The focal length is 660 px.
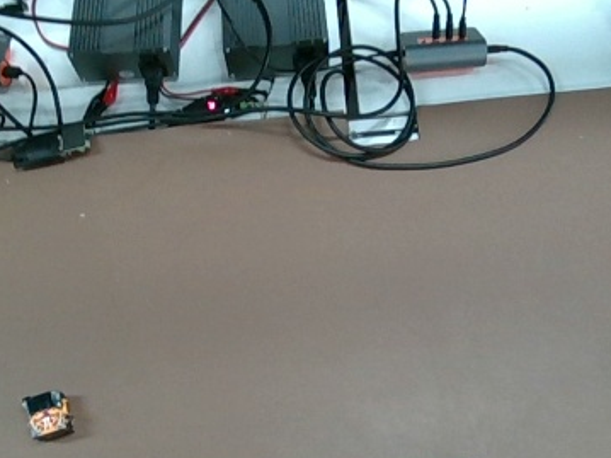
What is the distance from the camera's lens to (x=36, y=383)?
66.2 centimetres

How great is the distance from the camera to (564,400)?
63.7 cm

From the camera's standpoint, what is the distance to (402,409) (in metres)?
0.639

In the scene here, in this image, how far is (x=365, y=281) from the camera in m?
0.695

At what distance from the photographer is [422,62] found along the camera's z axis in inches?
30.73

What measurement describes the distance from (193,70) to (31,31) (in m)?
0.221

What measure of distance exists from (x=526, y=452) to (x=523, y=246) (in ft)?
0.703

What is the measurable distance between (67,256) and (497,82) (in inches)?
20.86

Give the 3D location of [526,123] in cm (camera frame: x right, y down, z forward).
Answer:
(25.0, -11.8, 76.6)

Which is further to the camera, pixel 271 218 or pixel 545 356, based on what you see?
pixel 271 218

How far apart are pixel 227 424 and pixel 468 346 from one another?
255 millimetres

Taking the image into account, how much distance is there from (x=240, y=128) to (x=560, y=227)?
0.371m

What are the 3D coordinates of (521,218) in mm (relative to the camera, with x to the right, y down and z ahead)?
(232, -10, 719)

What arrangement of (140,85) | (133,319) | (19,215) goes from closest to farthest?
1. (133,319)
2. (19,215)
3. (140,85)

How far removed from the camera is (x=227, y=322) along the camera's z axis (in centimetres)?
68.3

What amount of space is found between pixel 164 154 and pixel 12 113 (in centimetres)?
19.7

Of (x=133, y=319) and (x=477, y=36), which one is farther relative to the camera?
(x=477, y=36)

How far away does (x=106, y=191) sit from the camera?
0.751 metres

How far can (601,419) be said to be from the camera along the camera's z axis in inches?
24.71

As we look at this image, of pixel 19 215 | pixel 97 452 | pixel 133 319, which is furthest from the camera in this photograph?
pixel 19 215

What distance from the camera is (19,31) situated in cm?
85.1

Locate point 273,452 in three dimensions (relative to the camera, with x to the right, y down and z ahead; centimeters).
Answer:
(-3.2, 21.8, 62.6)

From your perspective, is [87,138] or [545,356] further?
[87,138]
